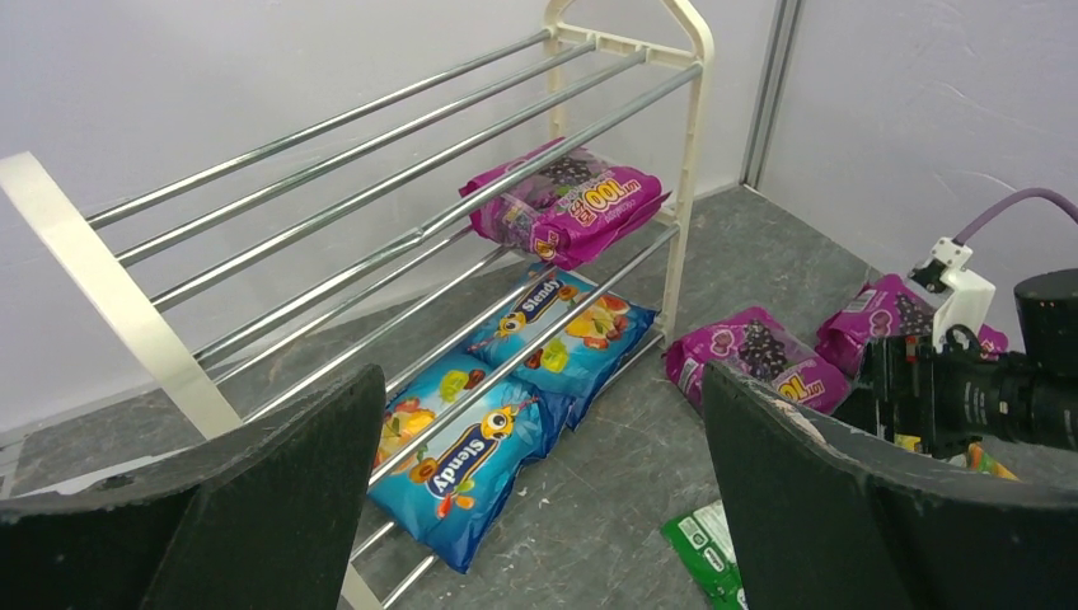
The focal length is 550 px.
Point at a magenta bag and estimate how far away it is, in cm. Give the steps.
Pixel: (581, 203)
Opposite edges: (513, 247), (638, 171)
Apparent span = √((638 - 513)² + (247 - 171)²) = 146 px
Physical span ≈ 14.3 cm
Distance from the camera = focal length × physical span / apparent span = 550 × 14.3 / 146 = 53.9 cm
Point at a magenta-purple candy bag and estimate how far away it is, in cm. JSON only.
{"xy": [889, 310], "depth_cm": 63.7}
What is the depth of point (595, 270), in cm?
82.2
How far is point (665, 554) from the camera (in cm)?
51.3
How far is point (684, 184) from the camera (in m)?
0.537
